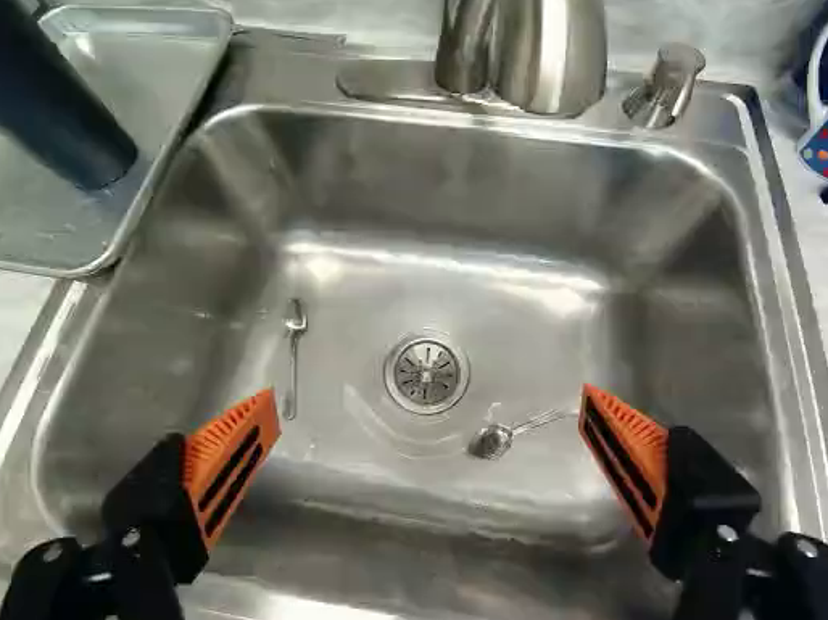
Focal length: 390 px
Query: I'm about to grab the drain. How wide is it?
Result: 0.107 m
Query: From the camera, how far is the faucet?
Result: 0.154 m
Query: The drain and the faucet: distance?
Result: 0.419 m
